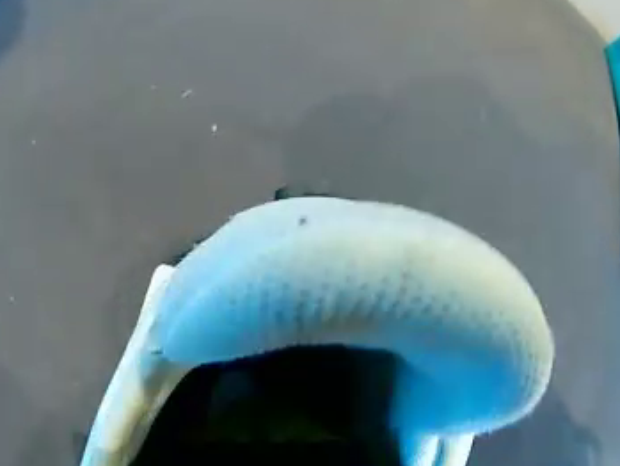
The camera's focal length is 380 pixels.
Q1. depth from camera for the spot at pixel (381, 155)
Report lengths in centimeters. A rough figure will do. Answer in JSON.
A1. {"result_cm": 17}

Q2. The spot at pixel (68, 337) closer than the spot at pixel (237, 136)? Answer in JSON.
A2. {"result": true}

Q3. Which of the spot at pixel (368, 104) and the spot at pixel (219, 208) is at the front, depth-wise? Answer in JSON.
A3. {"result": "spot at pixel (219, 208)"}

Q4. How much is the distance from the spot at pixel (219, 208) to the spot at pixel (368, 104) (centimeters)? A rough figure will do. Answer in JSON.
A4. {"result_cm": 9}

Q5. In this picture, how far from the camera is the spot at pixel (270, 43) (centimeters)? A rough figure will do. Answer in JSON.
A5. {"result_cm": 17}

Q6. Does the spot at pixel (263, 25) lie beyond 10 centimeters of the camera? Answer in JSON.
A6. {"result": true}

